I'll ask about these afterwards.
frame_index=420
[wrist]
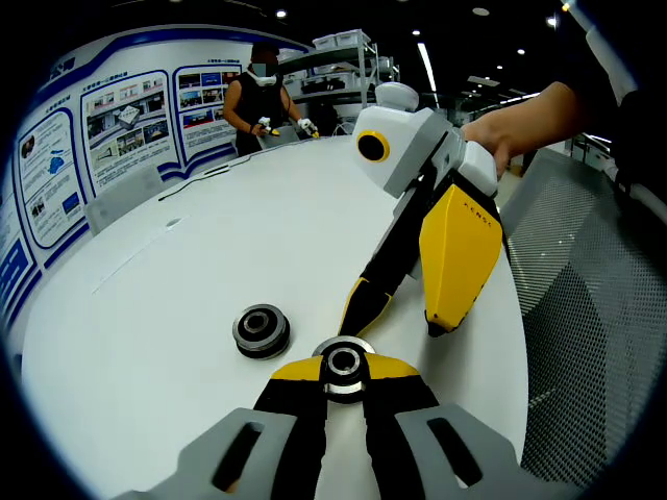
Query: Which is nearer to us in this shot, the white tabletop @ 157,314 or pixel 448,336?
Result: Going with pixel 448,336.
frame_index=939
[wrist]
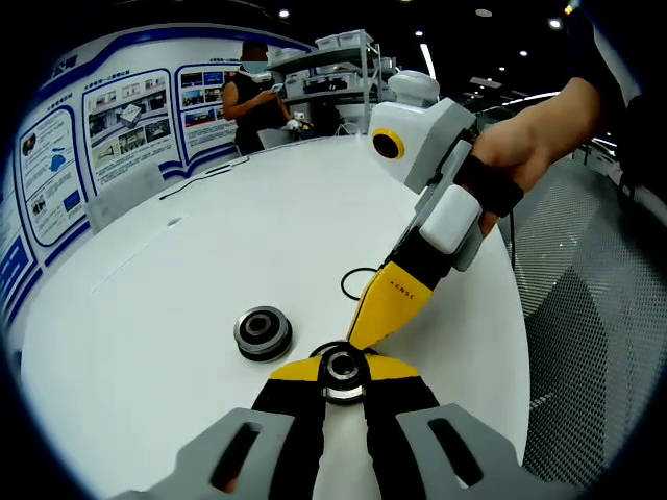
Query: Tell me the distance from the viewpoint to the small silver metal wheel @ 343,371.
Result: Roughly 0.122 meters.
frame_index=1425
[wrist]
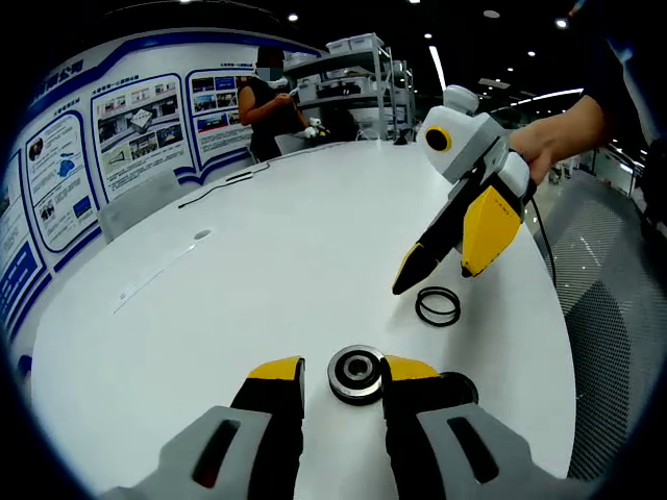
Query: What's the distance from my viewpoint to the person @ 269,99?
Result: 1.185 meters, roughly.
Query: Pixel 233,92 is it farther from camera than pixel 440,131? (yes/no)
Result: yes
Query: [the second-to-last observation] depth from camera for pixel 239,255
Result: About 0.254 meters.
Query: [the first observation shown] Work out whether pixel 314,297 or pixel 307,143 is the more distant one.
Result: Pixel 307,143, it's more distant.
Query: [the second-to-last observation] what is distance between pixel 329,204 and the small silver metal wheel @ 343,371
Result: Roughly 0.284 meters.
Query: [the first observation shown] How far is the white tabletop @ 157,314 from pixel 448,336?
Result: Estimated: 0.282 meters.
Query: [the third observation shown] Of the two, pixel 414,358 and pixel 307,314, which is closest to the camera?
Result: Pixel 414,358 is closer.
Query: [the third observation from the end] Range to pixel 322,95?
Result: 1.953 meters or so.
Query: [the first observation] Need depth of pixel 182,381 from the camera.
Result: 0.118 meters from the camera.
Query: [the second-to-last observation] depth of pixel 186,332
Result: Pixel 186,332 sits about 0.158 meters away.
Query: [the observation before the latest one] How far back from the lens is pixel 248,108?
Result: About 1.130 meters from the camera.
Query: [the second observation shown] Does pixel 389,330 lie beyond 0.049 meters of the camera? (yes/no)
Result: yes
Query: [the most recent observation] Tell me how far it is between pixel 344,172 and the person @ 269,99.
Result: About 1.092 meters.
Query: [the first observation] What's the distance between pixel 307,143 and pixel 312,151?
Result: Around 0.417 meters.
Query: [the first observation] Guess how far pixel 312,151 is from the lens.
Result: Estimated at 0.897 meters.
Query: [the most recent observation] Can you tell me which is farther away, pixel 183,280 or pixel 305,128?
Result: Farther: pixel 305,128
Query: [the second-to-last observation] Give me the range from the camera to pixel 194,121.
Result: I'd estimate 1.571 meters.
